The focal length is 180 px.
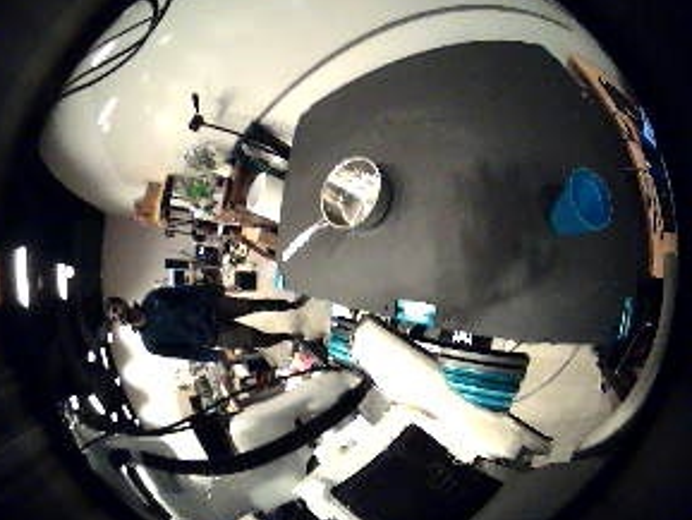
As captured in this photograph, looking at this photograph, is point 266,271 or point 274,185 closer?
point 274,185

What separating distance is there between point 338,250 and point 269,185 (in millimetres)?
932

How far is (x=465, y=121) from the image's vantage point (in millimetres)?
321

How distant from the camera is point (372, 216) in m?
0.406

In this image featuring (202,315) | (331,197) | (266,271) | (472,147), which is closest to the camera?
(472,147)

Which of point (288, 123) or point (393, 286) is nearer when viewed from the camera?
point (393, 286)

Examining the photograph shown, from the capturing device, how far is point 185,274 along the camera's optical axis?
12.679 ft

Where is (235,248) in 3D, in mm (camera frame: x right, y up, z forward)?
(-2190, 230, 3293)

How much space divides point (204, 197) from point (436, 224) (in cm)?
153.3

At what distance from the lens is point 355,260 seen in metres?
0.502

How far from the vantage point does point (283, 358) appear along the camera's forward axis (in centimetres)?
218.0

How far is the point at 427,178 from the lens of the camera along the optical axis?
1.277ft

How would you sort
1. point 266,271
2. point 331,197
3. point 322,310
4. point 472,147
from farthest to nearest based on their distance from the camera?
point 266,271, point 322,310, point 331,197, point 472,147

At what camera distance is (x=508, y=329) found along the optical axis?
258 millimetres

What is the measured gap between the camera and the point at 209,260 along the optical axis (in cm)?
418.2

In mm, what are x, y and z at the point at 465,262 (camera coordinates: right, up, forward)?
(242, -6, 328)

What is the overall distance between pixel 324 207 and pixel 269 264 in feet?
7.757

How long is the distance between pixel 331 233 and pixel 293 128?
3.014 feet

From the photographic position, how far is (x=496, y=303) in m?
0.281

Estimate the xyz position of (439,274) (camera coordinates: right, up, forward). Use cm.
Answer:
(19.8, -3.1, 36.1)

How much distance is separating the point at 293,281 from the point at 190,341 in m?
1.103

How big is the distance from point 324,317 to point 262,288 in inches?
55.41

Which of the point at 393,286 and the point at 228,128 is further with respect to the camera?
the point at 228,128
